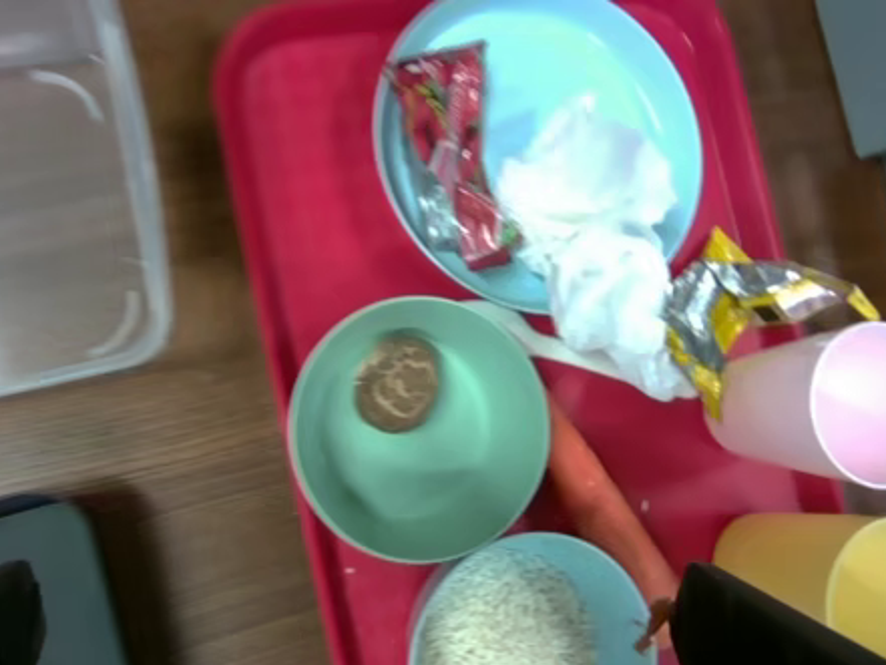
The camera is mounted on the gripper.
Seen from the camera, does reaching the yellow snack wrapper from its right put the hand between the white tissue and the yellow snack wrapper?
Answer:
No
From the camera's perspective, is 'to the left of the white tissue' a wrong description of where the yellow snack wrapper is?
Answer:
Yes
